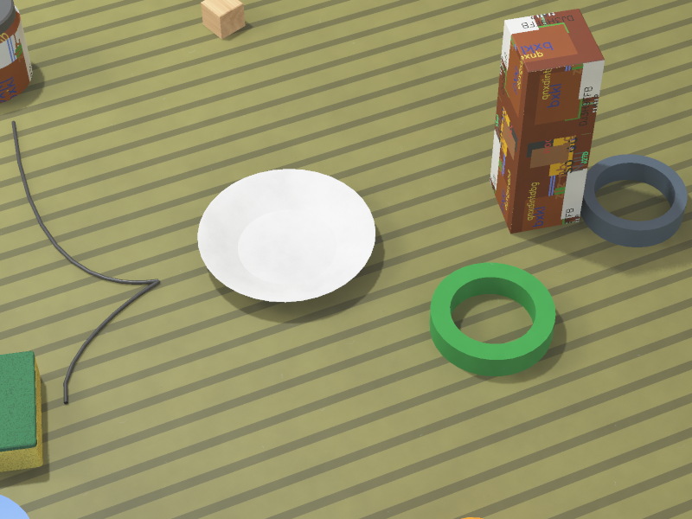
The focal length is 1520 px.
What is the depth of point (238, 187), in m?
1.445
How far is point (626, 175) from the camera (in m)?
1.471
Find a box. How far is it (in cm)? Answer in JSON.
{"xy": [545, 118], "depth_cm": 132.3}
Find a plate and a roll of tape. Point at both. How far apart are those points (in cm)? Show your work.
Plate: at (286, 235), depth ≈ 142.7 cm
Roll of tape: at (627, 227), depth ≈ 140.3 cm
Offset in the image plane ≈ 31.7 cm
Depth offset = 142.7 − 140.3 = 2.4 cm
Total distance = √(offset in the image plane² + depth offset²) = √(31.7² + 2.4²) = 31.8 cm
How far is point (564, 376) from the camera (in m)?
1.322
